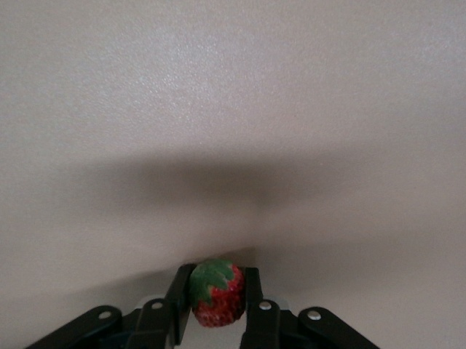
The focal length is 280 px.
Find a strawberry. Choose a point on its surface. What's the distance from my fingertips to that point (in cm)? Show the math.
Where the fingertips would meet: pixel (217, 284), depth ≈ 16.4 cm
Strawberry: pixel (215, 280), depth ≈ 13.2 cm
Ahead = object depth - fingertip depth = 13.2 - 16.4 = -3.2 cm
Right of the fingertips ≈ 0.1 cm
Down from the fingertips ≈ -1.4 cm
Total distance = √(ahead² + right² + down²) = √((-3.2)² + 0.1² + (-1.4)²) = 3.5 cm
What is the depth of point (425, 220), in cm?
16.0
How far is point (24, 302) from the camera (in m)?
0.146
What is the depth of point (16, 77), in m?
0.129
